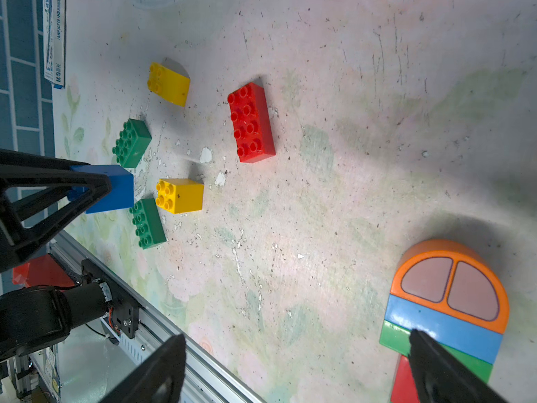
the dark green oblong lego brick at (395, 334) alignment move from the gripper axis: 7.2 centimetres right; 5.9 centimetres down.
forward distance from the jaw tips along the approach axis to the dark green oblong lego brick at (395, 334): 4.9 centimetres.
